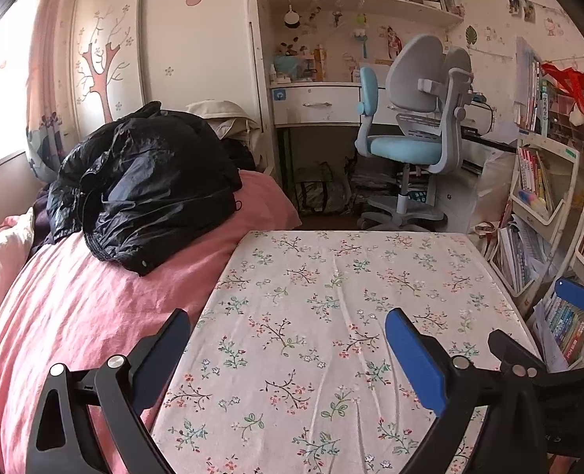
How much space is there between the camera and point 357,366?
24.0 centimetres

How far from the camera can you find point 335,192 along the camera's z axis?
56.87 inches

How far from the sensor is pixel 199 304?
0.330 m

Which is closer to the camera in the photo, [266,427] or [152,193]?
[266,427]

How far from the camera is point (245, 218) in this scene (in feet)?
1.804

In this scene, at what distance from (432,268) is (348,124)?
0.896 metres

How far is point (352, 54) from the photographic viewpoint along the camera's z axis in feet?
4.017

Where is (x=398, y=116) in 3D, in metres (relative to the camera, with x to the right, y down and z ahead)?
(0.370, -0.417, 0.705)

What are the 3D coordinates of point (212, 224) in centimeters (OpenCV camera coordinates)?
(-15.9, -2.6, 46.7)

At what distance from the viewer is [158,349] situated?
0.254ft

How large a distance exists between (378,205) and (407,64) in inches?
28.82

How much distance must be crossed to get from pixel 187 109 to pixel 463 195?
1.269 meters

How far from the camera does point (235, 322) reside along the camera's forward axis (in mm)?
307

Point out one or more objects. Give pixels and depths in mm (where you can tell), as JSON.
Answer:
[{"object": "pink cover", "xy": [64, 302]}, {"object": "blue-grey desk chair", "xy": [410, 145], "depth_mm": 731}, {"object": "white desk", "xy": [316, 103], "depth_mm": 1003}, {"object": "black jacket", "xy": [146, 192], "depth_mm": 448}, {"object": "pale floral cloth", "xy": [328, 286], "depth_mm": 361}]

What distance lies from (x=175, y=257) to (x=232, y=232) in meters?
0.141

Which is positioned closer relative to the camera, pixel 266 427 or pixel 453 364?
pixel 453 364

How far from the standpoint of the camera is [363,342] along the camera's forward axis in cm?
27.0

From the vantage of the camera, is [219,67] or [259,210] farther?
[219,67]
